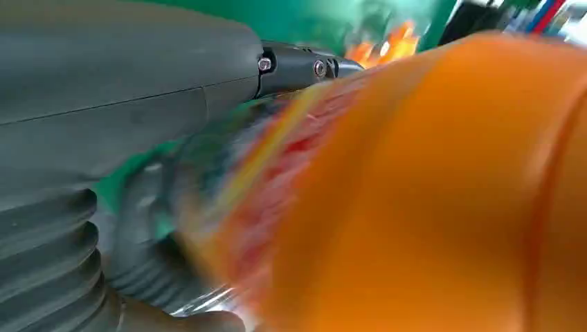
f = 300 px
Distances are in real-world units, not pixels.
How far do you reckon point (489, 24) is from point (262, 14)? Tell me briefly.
Around 71.6 cm, point to point.

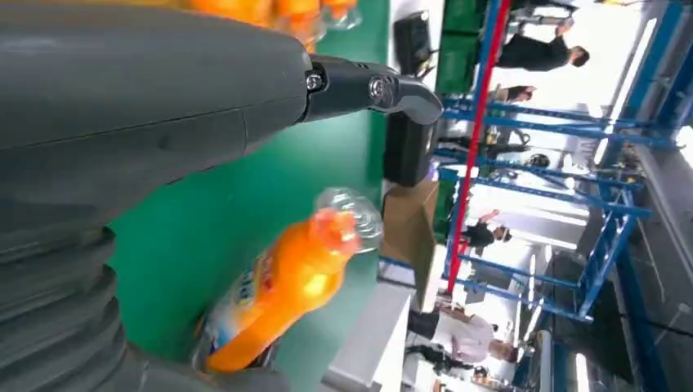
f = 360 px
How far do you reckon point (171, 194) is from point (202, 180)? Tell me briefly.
Around 4.3 cm, point to point.

